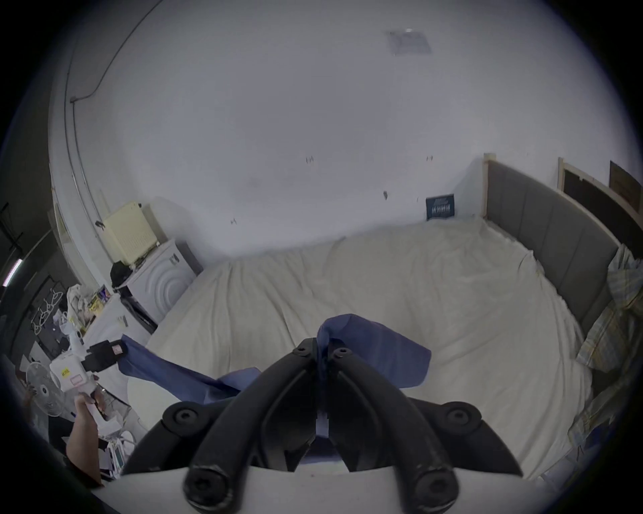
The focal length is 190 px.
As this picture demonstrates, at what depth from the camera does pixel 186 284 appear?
1304 mm

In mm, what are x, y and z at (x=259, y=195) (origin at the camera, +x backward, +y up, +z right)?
(-1070, 371, -370)

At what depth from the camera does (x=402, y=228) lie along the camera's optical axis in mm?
943

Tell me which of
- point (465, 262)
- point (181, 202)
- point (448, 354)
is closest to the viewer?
point (448, 354)

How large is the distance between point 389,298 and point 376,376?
588 millimetres

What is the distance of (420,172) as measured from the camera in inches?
33.27

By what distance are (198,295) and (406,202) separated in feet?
4.462

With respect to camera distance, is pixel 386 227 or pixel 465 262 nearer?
pixel 465 262

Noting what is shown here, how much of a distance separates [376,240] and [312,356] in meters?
0.894

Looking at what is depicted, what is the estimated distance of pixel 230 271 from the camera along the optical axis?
114.4 cm

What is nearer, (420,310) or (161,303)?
(420,310)

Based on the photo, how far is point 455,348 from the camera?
38.5 centimetres

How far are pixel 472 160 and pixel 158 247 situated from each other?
2229 millimetres

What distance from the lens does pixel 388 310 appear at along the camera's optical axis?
1.880 feet

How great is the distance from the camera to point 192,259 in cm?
149.9

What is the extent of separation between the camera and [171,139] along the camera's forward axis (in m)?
0.877

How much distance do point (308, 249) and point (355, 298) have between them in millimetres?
488

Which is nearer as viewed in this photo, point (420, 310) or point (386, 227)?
point (420, 310)

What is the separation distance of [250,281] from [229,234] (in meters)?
0.510

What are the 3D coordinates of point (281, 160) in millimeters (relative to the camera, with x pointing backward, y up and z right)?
(-930, 523, -213)

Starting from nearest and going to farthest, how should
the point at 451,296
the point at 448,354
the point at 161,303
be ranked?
the point at 448,354
the point at 451,296
the point at 161,303

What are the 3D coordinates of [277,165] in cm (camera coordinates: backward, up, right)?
(-94.8, 50.5, -24.0)

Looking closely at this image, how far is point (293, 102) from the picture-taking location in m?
0.737
